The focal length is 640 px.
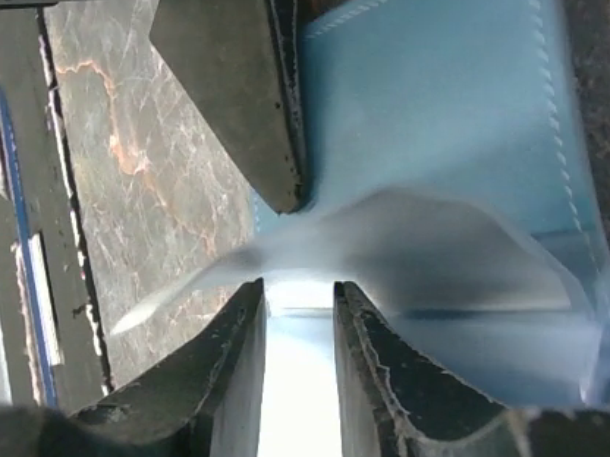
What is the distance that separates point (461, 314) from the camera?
0.141 meters

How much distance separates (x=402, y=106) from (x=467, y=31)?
2.1 cm

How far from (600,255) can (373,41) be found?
0.228 ft

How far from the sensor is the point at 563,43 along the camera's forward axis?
119 mm

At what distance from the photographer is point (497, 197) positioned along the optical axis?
0.129 m

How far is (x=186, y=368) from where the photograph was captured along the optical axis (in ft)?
0.302

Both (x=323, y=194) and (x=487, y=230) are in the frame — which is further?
(x=323, y=194)

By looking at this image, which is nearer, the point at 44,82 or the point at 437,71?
the point at 437,71

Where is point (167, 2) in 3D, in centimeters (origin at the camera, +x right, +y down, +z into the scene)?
(-3.9, -6.4, 17.9)

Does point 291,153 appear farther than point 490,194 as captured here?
Yes

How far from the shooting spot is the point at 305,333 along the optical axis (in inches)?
7.03

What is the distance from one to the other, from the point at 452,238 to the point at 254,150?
2.36 inches

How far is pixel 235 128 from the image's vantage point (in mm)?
172

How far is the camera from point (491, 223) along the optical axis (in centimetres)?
12.9

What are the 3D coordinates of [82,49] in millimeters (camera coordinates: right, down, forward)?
(-101, -82, 288)

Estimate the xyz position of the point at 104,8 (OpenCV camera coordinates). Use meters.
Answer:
(-0.086, -0.095, 0.270)

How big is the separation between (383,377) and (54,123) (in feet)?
0.885

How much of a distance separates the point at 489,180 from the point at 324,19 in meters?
0.060

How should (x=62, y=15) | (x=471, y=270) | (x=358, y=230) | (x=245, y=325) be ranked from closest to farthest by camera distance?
(x=245, y=325)
(x=471, y=270)
(x=358, y=230)
(x=62, y=15)

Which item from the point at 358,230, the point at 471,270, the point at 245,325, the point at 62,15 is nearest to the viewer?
the point at 245,325

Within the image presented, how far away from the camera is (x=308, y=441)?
179 mm

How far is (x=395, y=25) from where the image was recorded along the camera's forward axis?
5.64 inches

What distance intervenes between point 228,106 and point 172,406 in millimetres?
110
